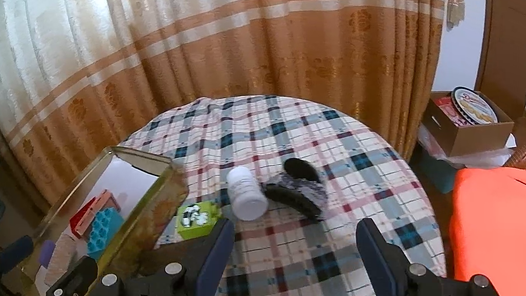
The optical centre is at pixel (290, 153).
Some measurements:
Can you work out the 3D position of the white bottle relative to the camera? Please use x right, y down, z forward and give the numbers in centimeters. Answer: -4.4, 3.8, 22.1
